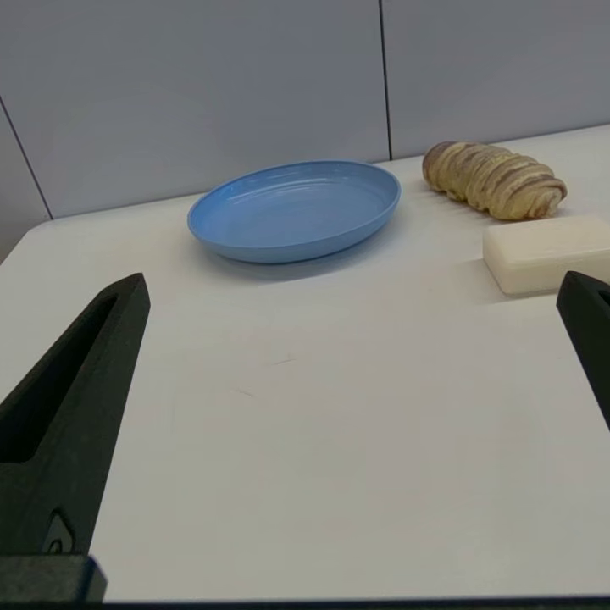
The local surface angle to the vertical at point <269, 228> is 90°.
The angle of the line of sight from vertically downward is 58°.
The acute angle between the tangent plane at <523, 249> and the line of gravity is 86°.
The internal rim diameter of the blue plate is 19.0 cm.
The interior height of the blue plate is 2.3 cm.
